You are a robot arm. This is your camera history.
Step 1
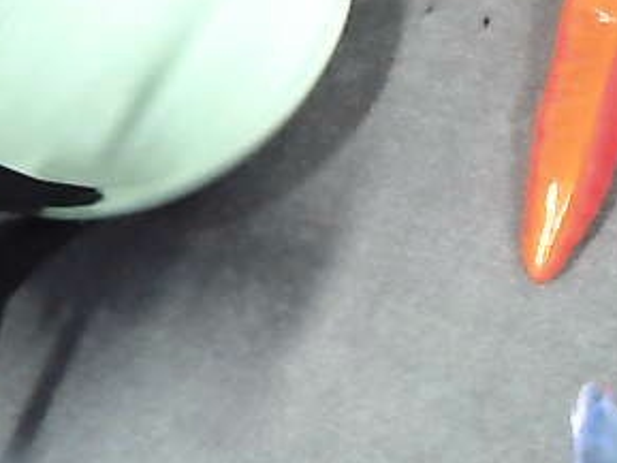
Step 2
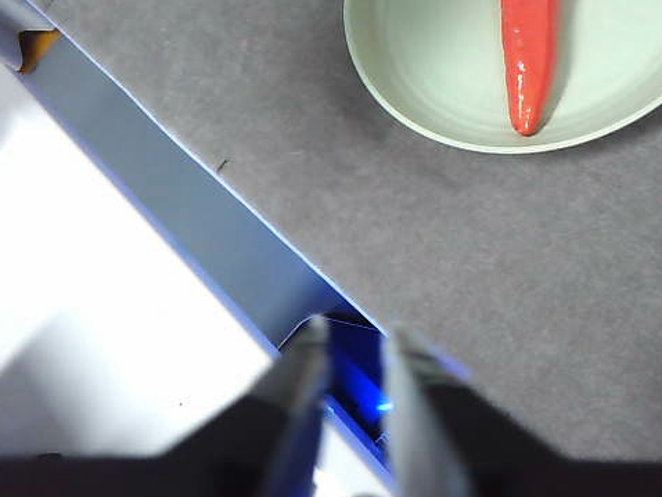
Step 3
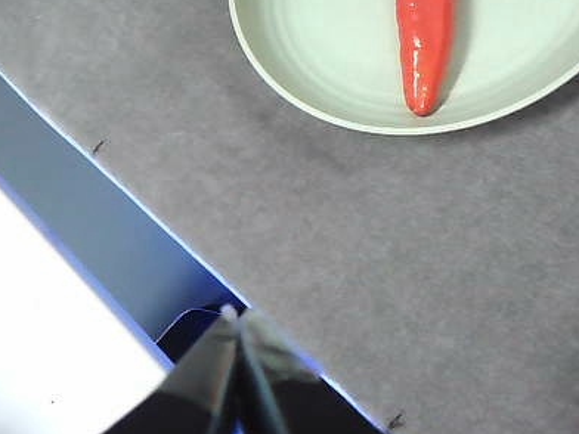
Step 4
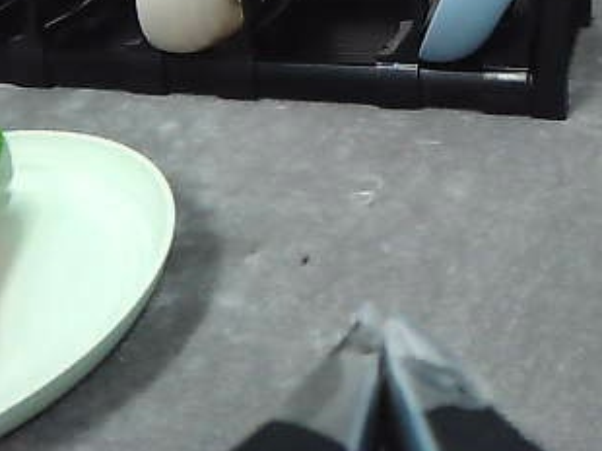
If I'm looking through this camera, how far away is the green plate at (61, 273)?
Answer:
about 36.5 centimetres
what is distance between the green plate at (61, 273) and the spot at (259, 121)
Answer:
about 13.2 centimetres
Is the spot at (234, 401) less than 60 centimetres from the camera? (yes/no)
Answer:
yes
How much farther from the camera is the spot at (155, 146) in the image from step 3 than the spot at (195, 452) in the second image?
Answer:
28.4 centimetres
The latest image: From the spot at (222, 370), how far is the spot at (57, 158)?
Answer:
about 15.2 centimetres
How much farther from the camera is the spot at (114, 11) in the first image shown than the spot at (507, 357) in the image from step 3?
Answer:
14.0 centimetres
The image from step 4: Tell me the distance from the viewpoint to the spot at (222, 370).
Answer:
about 30.9 centimetres
